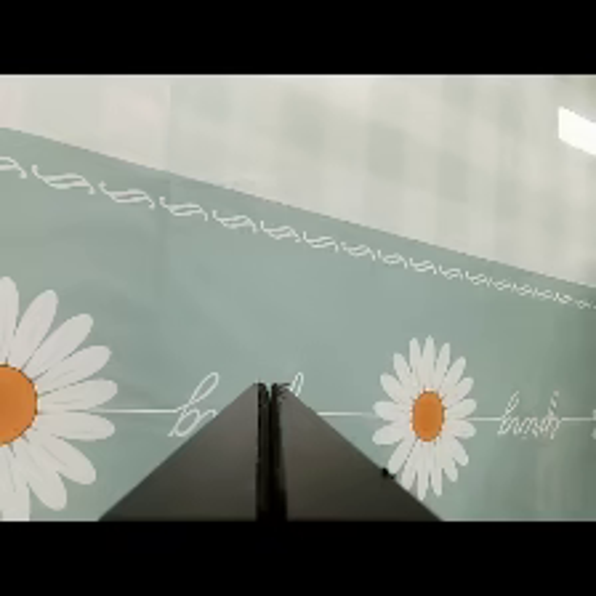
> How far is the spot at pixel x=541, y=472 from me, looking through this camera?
22.5 inches
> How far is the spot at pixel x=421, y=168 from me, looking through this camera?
19.3 inches
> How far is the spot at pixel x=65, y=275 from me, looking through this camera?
12.6 inches
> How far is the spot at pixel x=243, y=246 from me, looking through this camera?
15.2 inches
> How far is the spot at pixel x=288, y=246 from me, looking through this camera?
16.1 inches
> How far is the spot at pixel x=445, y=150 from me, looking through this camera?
20.0 inches
